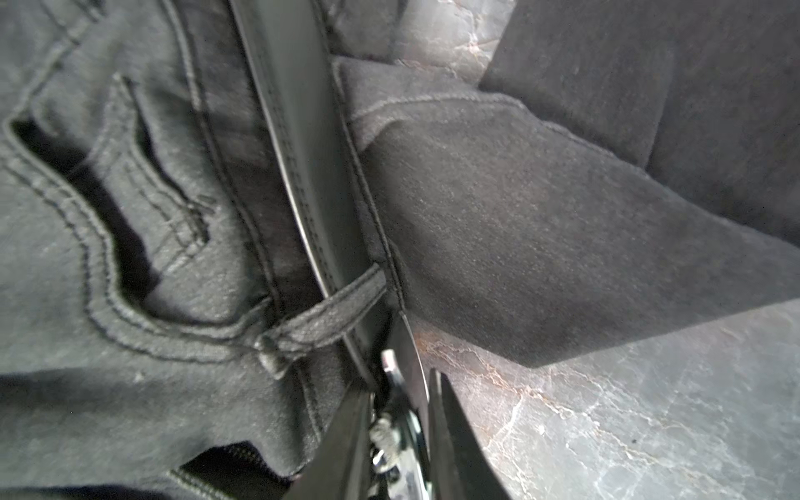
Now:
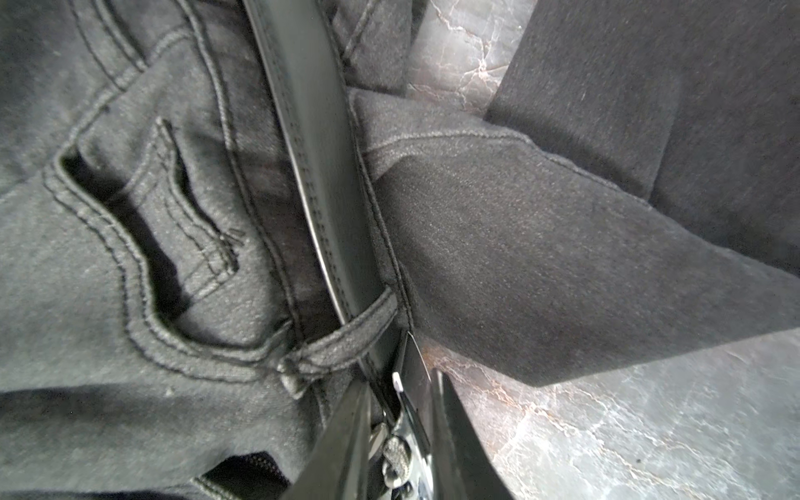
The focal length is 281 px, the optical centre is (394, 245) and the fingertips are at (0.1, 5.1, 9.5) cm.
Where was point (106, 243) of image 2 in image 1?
[66, 218]
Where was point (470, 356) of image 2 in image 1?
[464, 337]
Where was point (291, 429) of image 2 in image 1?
[273, 414]
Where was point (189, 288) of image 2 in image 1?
[158, 264]
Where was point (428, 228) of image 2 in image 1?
[419, 205]
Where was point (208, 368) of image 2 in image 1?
[178, 348]
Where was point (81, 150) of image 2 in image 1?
[35, 114]
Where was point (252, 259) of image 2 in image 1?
[224, 228]
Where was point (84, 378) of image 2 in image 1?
[40, 362]
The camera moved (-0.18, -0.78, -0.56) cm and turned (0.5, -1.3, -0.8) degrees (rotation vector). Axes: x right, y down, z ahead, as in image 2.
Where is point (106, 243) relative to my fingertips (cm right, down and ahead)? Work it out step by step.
Match in image 1: (66, 218)
Lens distortion: small
With the camera's turn undone = (66, 218) rotated by (-0.5, 1.3, 0.8) degrees = (81, 217)
Parallax in y = 217 - 243 = -26 px
Pixels from centre = 217 - 245 = -28 px
Depth = (focal length · move down - pixels from centre · move ahead) / parallax = (281 · (-0.78) - (-28) · (-0.56)) / (-26) = (-219.18 - 15.68) / (-26) = -234.86 / (-26) = 9.0 cm
Right of the camera = (x - centre x) · depth / focal length = (106 - 394) · 9.0 / 281 = -9.2 cm
Down from the camera = (y - centre y) · depth / focal length = (243 - 245) · 9.0 / 281 = -0.1 cm
Offset = (right, down, depth) - fingertips = (-9.2, -0.1, 9.0) - (0.1, 5.1, 9.5) = (-9.3, -5.2, -0.5) cm
Between the fingers? no
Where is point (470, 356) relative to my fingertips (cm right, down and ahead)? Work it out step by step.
Match in image 1: (464, 337)
Lens distortion: small, but non-square pixels can throw off triangulation
Estimated depth ≈ 14.9 cm
Right of the camera ≈ 4.0 cm
Down from the camera ≈ 5.5 cm
Offset = (right, down, depth) - fingertips = (4.0, 5.5, 14.9) - (0.1, 5.1, 9.5) = (3.9, 0.4, 5.4) cm
Between the fingers? no
